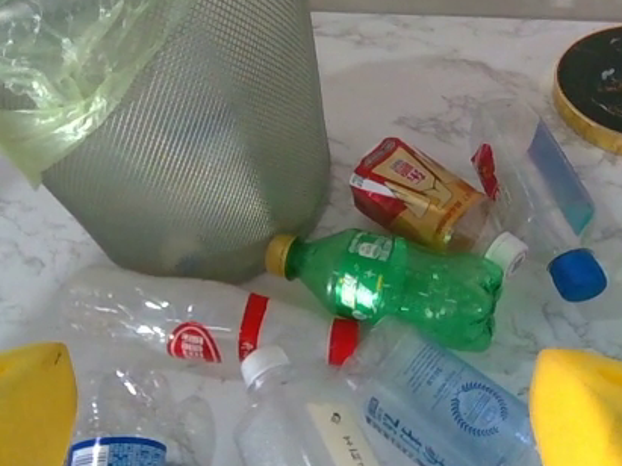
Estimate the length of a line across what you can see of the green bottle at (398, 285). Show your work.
Physical span: about 15.8 cm
Edges: (266, 254), (494, 309)
Span in the image = sqrt((494 - 266)^2 + (309 - 254)^2) = 235 px
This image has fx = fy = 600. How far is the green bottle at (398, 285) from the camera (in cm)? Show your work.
Distance = focal length * physical span / span in the image = 600 * 15.8 / 235 = 40.3 cm
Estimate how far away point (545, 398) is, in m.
0.089
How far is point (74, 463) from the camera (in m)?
0.338
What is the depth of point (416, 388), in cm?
32.9
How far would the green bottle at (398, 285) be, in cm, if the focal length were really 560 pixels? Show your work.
Distance = focal length * physical span / span in the image = 560 * 15.8 / 235 = 37.7 cm
